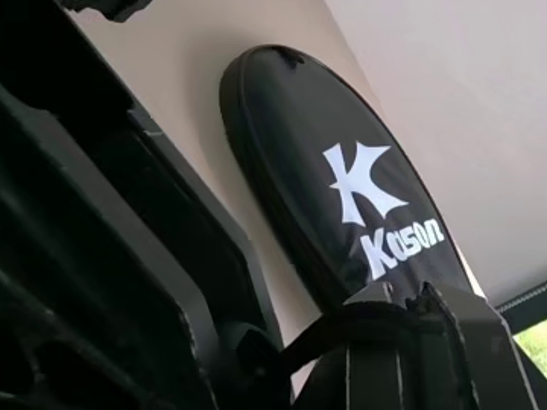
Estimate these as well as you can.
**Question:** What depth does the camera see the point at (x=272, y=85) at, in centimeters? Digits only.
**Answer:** 42.4

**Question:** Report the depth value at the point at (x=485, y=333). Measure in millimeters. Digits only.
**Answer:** 70

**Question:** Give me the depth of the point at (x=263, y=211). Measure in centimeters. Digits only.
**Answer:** 38.5

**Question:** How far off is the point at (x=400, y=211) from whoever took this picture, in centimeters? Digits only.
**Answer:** 44.4

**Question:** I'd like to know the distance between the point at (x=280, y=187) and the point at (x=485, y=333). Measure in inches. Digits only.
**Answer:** 12.0

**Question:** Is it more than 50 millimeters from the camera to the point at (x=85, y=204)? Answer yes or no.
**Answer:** Yes.

